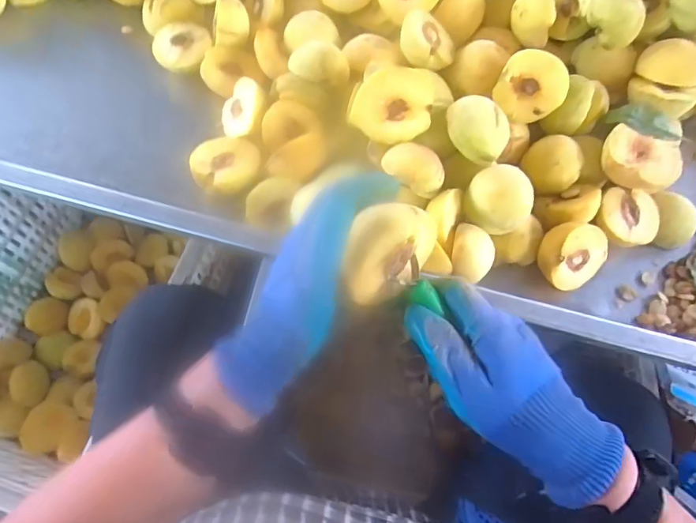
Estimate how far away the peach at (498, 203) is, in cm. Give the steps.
Edges: (499, 164), (498, 235)
True size ≈ 6.9 cm
Size in pixels = √((499 − 498)² + (235 − 164)²) = 71 px
Focal length ≈ 480 px
Distance from the camera = focal length × true size / size in pixels = 480 × 6.9 / 71 = 46.6 cm
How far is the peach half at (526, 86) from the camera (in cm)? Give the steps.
Edges: (493, 87), (569, 87)
True size ≈ 8.1 cm
Size in pixels = 569 − 493 = 76 px
Distance from the camera = focal length × true size / size in pixels = 480 × 8.1 / 76 = 51.2 cm
